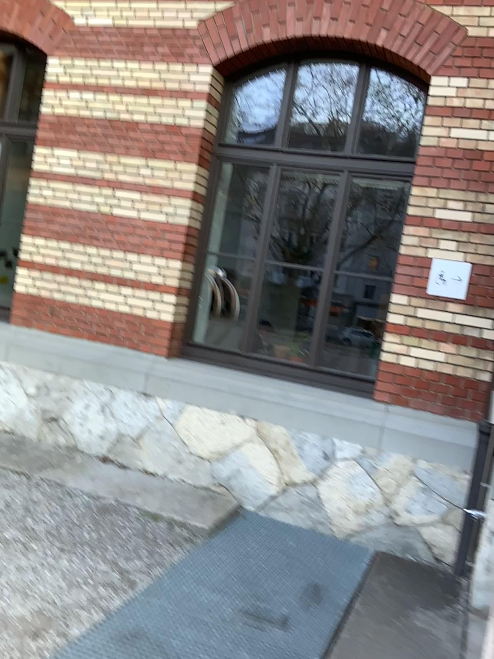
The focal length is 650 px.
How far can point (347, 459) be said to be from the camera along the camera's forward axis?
4635 millimetres

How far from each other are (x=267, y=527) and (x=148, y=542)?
38.7 inches

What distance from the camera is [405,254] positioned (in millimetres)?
4608

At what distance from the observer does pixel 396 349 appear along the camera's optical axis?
182 inches

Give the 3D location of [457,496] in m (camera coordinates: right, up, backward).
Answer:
(1.42, -1.13, -4.39)

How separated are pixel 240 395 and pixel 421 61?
2.77 m

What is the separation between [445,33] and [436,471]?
3.06 meters

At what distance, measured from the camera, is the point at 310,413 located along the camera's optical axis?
4.74 m

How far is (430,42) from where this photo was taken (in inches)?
180

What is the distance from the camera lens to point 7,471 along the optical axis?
15.5ft

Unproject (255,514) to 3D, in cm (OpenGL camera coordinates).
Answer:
(6, -137, -486)

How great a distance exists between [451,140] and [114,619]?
366cm

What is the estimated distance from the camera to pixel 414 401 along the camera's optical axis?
4592 mm

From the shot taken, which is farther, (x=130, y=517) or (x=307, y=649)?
(x=130, y=517)

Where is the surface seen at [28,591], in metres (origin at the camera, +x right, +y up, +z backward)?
(-1.07, -1.28, -3.24)

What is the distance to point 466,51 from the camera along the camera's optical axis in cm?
446

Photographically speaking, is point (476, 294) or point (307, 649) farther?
point (476, 294)

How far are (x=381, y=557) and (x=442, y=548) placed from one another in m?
0.44

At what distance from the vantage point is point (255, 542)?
436 centimetres

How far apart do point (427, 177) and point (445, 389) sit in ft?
4.91
